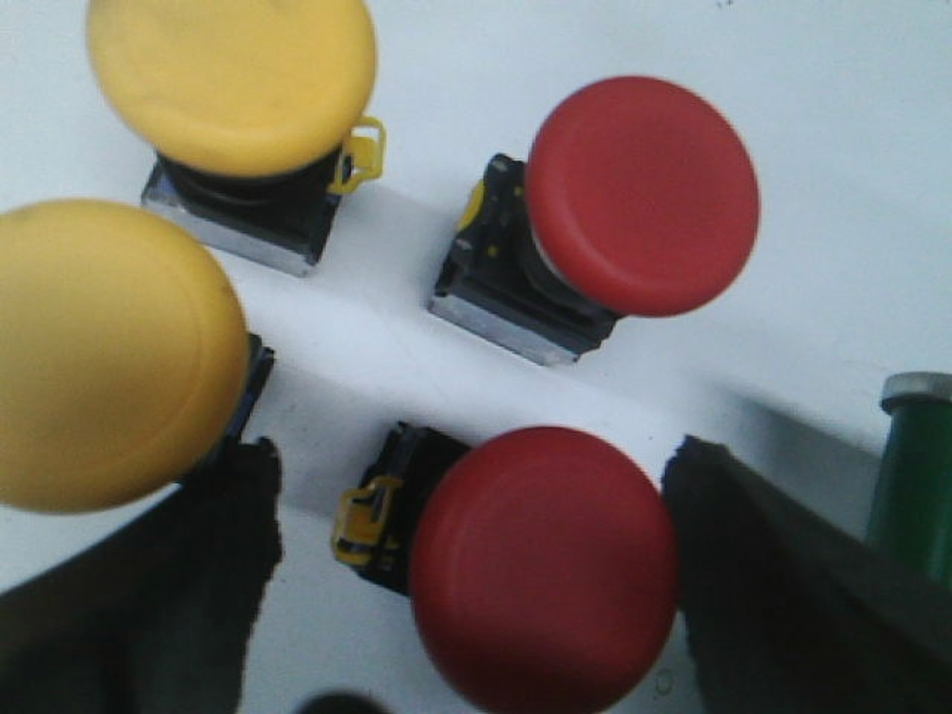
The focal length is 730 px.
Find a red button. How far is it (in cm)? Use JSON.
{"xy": [543, 567], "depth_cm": 9.6}
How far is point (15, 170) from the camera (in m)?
0.158
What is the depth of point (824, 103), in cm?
21.8
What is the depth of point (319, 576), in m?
0.161
